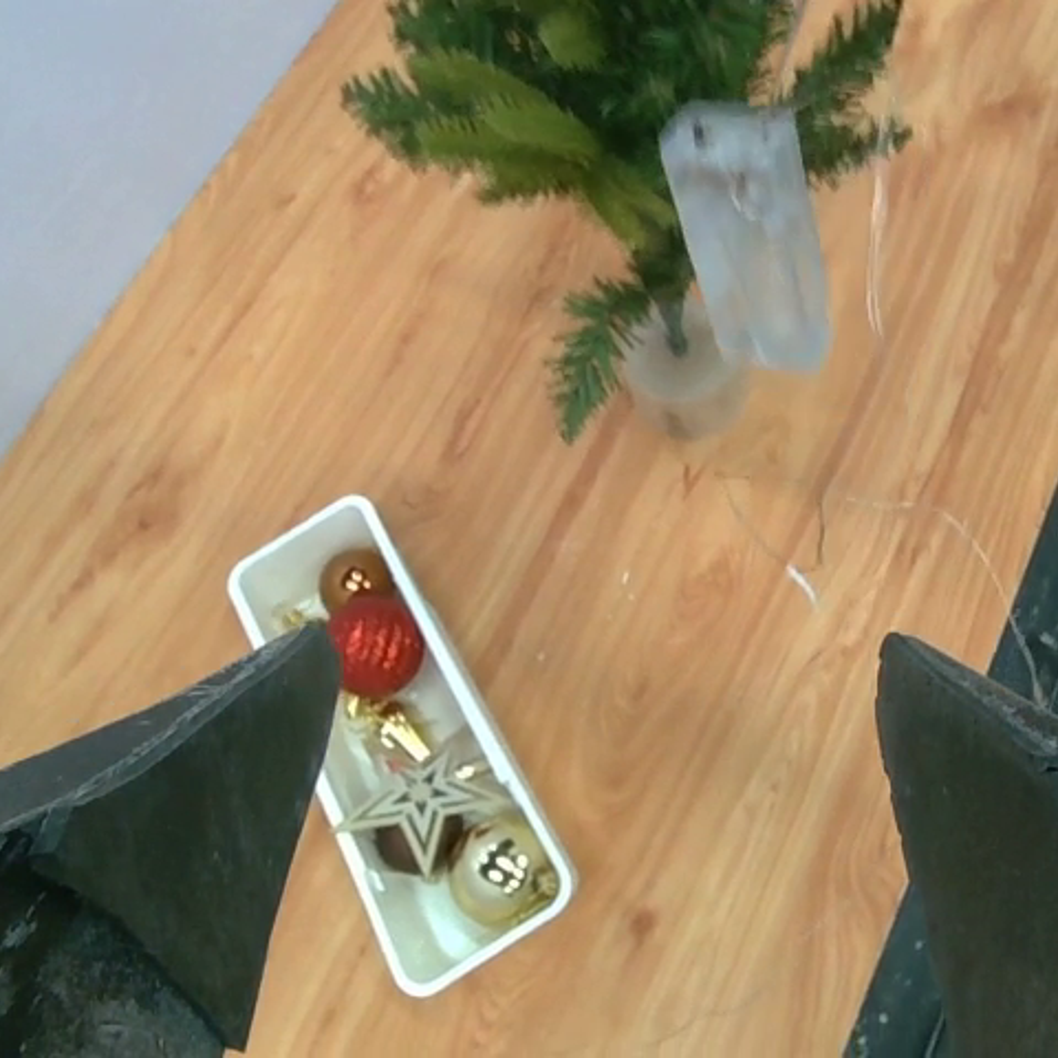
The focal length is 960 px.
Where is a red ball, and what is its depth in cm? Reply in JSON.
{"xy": [373, 629], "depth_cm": 52.3}
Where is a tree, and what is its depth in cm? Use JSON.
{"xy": [534, 93], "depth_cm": 31.7}
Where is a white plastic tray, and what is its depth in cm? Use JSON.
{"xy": [430, 942], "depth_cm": 49.0}
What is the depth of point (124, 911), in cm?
8.5
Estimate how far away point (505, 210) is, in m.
0.718
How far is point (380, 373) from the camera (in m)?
0.682
